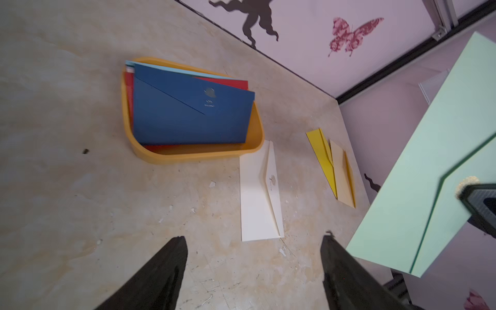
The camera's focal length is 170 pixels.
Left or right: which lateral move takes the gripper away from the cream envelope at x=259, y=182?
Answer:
left
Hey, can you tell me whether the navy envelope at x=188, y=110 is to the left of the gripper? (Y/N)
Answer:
Y
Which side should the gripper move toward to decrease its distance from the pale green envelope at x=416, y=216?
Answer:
right
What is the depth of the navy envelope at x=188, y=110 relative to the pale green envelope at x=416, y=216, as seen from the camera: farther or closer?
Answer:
farther
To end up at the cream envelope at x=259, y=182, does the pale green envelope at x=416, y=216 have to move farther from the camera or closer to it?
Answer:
farther
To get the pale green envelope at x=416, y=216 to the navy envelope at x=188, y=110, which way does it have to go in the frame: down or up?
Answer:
up
